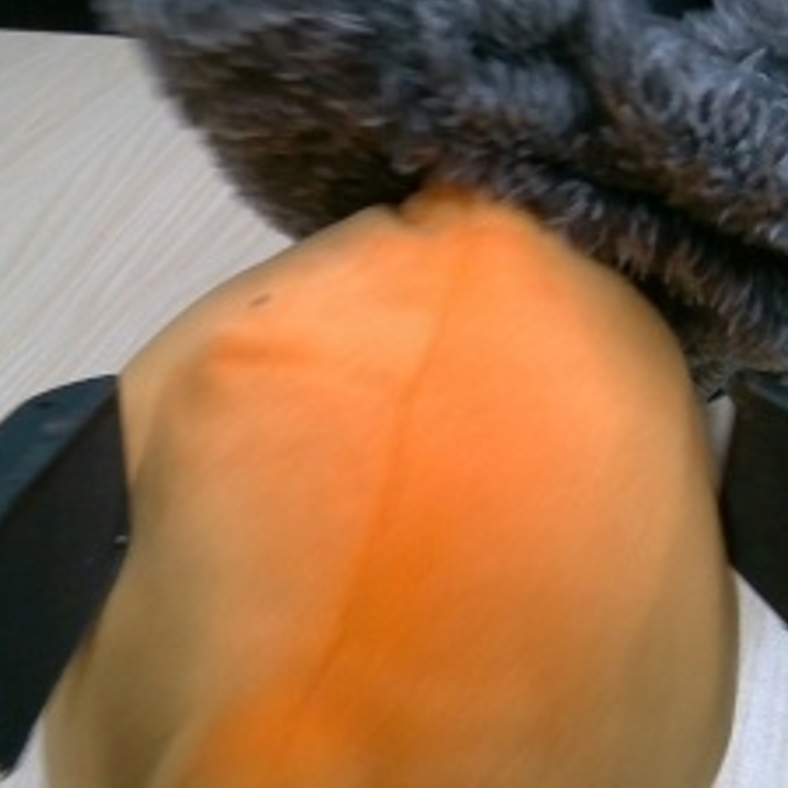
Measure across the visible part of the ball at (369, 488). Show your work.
Actual span: about 6.9 cm
Opposite edges: (127, 488), (712, 488)
Span in the image = 712 - 127 = 585 px
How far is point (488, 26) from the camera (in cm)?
9.1
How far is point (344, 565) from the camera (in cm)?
8.3
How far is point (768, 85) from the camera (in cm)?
9.1
